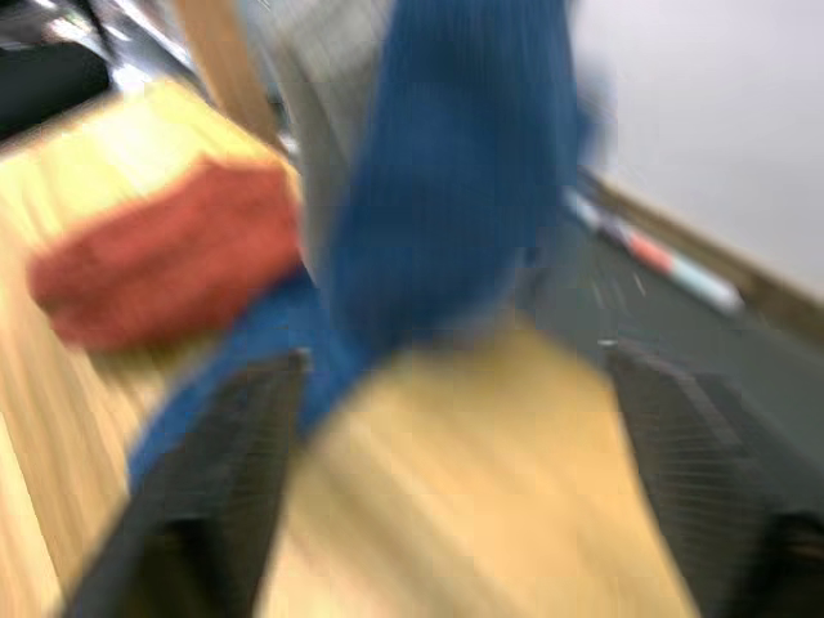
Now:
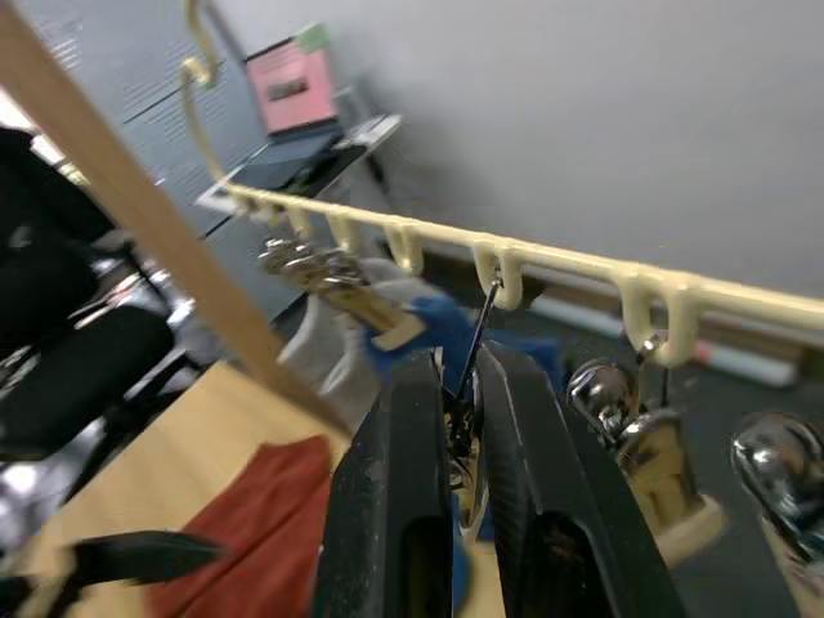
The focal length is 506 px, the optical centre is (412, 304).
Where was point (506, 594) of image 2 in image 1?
on the gripper
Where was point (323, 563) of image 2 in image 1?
on the gripper
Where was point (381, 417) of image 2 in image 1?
on the gripper
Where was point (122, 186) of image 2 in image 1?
out of view
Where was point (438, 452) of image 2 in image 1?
on the gripper
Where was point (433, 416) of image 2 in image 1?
on the gripper
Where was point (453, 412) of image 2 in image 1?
on the gripper
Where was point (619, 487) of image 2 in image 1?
on the gripper
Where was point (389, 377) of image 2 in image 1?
on the gripper
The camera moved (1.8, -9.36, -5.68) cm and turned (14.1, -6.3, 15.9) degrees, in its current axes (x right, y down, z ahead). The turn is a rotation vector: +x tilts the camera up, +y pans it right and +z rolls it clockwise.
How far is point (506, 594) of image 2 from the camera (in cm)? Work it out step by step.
Match in image 1: it moves with the camera, so can't triangulate
Depth by eye ≈ 6.8 cm
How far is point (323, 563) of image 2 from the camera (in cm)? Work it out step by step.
Match in image 1: it moves with the camera, so can't triangulate
Depth by eye ≈ 6.0 cm
